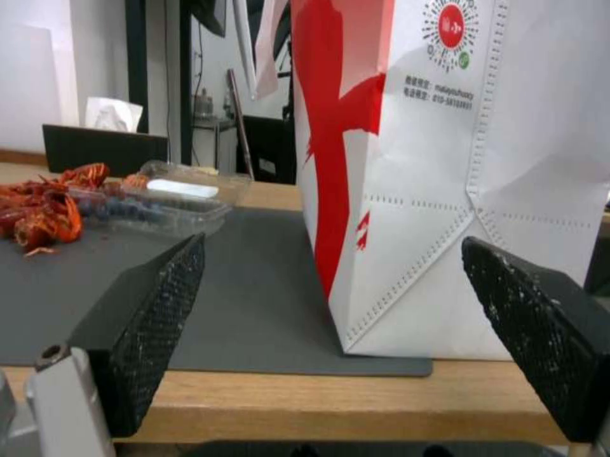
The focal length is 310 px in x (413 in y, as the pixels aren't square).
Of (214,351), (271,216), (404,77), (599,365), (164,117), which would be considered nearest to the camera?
(599,365)

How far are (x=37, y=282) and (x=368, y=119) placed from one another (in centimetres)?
32.5

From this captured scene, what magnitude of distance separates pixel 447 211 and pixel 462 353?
91 millimetres

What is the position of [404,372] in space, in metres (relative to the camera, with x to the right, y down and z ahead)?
(0.075, 0.081, 0.226)

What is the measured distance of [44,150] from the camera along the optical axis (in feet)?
2.399

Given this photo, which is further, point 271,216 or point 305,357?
point 271,216

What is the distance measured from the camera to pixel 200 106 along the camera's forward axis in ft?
6.217

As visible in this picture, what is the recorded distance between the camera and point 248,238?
1.483 ft

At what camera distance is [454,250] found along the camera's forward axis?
231 mm

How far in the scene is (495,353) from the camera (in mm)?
247

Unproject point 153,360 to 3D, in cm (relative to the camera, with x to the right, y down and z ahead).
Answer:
(-4.1, 2.7, 8.2)

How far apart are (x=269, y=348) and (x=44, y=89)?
2.616 feet

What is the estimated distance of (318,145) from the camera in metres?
0.279

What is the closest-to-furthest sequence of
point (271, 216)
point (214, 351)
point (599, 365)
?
point (599, 365)
point (214, 351)
point (271, 216)

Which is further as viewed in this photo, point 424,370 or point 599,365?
point 424,370

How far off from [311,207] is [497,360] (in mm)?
188

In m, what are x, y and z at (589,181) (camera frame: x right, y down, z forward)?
(0.212, -0.026, 0.224)

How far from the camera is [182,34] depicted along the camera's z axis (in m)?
1.252

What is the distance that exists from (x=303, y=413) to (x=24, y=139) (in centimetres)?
88.3

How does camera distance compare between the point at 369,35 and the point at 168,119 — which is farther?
the point at 168,119

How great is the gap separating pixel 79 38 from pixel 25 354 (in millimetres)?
764

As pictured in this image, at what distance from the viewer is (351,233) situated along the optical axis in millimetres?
230

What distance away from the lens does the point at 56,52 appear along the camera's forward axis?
2.288 feet
